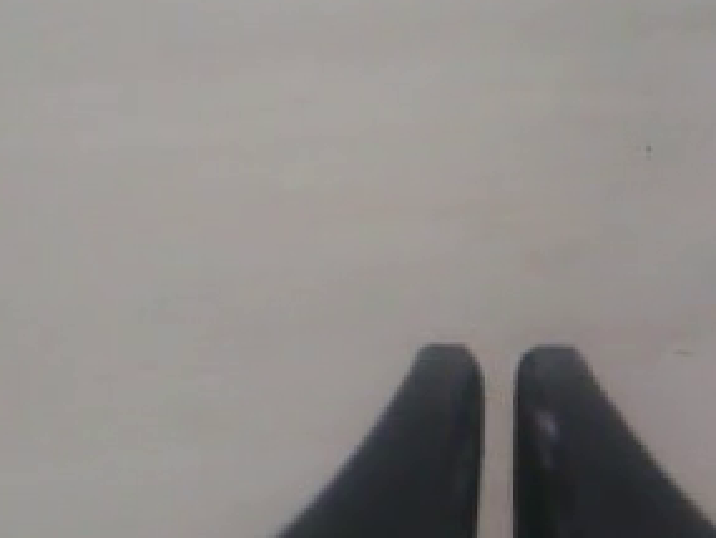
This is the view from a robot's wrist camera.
The point at (679, 116) lies at roughly 0.437 metres from the camera.
The z-distance from the camera to the point at (694, 49) is 0.470 metres.
Measured from the camera, the point at (139, 177) sits behind the point at (247, 501) by 0.125 metres.
Between the point at (476, 353) and the point at (189, 59), the greater distance from the camera belongs to the point at (189, 59).
